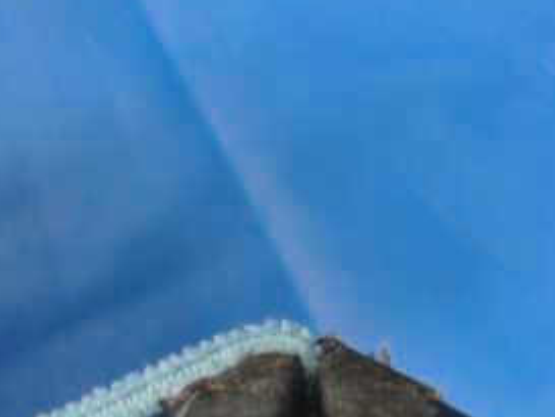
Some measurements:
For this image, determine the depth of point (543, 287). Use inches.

Depth: 12.6 inches.

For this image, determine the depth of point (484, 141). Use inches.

Depth: 13.1 inches.

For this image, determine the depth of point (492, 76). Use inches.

Depth: 13.4 inches.

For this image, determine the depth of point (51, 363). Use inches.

Depth: 12.0 inches.

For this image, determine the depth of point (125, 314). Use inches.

Depth: 12.2 inches.

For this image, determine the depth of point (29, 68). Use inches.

Depth: 13.0 inches.

